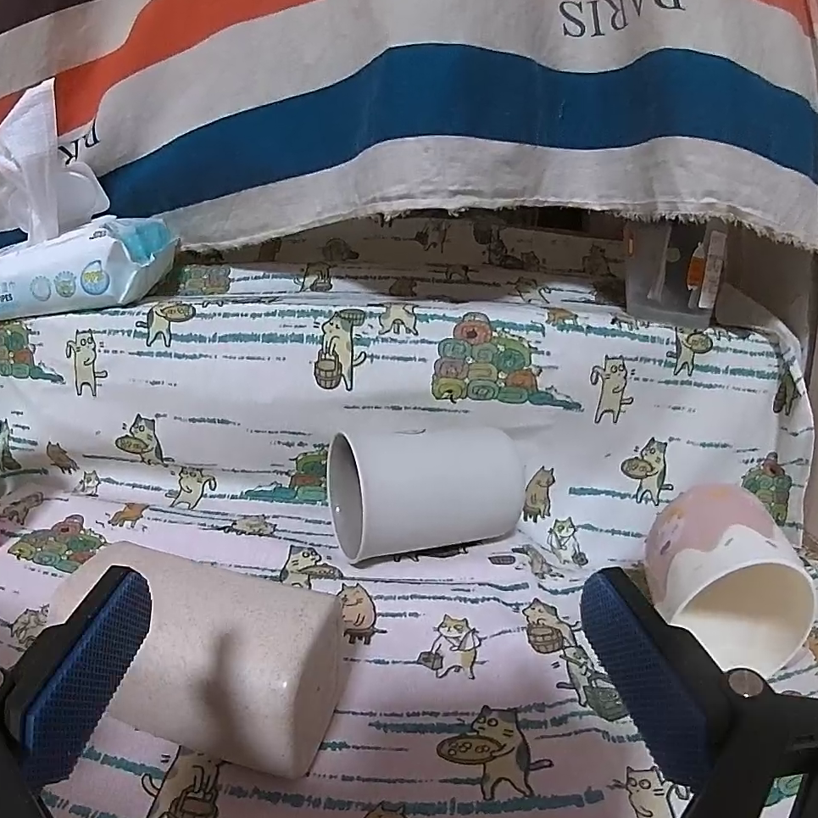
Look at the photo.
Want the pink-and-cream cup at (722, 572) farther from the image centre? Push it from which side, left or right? Left
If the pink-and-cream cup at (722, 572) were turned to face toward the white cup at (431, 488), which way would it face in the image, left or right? Left
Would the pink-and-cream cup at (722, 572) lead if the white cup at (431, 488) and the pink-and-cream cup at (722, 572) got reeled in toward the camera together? Yes
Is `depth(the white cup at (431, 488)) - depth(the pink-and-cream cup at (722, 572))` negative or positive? Positive
